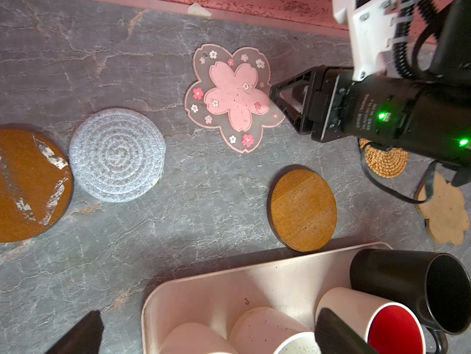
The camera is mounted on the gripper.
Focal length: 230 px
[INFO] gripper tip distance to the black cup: 29.3 cm
